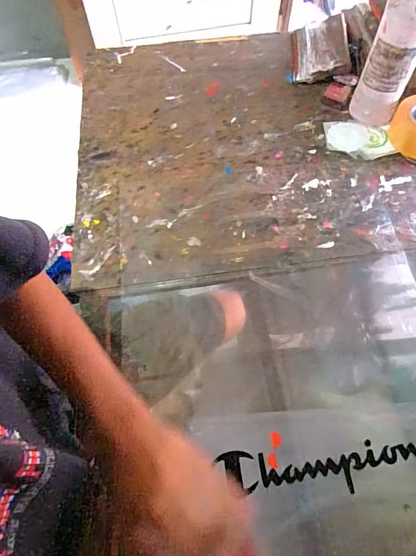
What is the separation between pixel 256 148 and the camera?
66.9cm

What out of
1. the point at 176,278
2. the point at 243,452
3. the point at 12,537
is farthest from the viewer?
the point at 176,278

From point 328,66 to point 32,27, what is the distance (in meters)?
1.19

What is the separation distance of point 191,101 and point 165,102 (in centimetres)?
5.2

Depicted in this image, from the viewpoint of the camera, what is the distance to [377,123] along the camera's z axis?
2.224 feet

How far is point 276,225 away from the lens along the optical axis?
0.60 metres

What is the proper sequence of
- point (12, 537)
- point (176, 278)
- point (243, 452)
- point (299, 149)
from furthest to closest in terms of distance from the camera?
point (299, 149) → point (176, 278) → point (243, 452) → point (12, 537)

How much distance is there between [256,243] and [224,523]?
0.38 metres

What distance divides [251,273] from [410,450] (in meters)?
0.30

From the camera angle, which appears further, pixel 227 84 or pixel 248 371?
pixel 227 84

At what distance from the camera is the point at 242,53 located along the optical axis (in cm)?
78.6

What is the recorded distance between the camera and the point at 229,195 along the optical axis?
0.62 meters

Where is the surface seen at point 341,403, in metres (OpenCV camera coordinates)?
(0.173, 0.160, 0.476)

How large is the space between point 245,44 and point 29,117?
1.26 metres

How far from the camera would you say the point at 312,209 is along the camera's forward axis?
2.002ft

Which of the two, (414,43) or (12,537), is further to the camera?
(414,43)

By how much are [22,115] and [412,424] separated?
6.114 feet

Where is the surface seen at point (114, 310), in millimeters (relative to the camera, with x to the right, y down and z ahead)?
(-142, 48, 565)

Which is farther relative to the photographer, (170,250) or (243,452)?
(170,250)

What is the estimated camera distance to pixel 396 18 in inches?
20.47

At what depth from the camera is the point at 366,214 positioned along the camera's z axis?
60.5cm

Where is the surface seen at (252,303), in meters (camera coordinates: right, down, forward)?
(0.067, 0.036, 0.547)

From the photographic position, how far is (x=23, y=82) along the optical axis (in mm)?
1590
